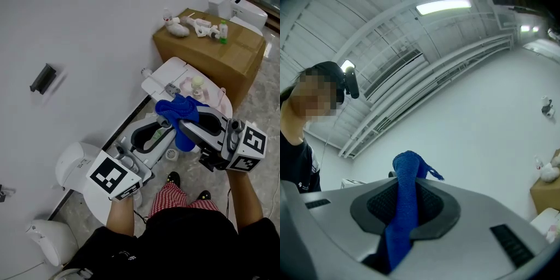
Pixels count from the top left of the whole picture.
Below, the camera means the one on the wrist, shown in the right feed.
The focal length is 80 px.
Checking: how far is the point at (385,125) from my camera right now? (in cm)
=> I'd say 178.1 cm.
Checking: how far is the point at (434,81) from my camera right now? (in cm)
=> I'd say 140.7 cm.
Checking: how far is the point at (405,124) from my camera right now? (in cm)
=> I'd say 156.5 cm.
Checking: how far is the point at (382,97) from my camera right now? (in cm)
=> I'd say 131.7 cm.
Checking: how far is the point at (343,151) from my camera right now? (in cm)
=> I'd say 171.3 cm.
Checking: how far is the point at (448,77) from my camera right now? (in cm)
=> I'd say 149.1 cm.
